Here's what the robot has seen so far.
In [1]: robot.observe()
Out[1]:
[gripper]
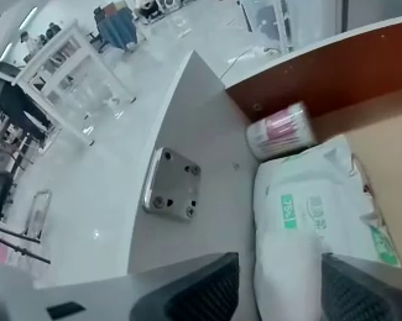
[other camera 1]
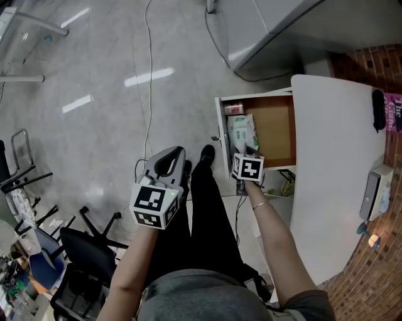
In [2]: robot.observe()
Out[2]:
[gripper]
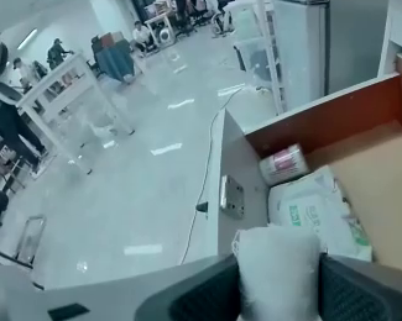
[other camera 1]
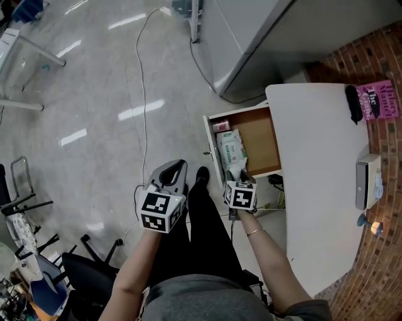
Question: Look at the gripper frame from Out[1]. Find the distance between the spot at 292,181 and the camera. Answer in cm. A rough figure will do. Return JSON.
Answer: {"answer_cm": 15}

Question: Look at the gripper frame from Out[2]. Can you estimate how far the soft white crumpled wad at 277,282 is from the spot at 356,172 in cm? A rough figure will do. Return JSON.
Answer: {"answer_cm": 25}

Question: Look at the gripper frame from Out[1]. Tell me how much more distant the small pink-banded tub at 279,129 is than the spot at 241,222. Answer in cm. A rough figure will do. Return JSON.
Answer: {"answer_cm": 3}

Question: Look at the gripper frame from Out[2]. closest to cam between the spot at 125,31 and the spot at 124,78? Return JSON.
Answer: {"answer": "spot at 124,78"}

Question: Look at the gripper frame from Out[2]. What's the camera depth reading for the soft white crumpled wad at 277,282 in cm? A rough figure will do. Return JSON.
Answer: {"answer_cm": 7}

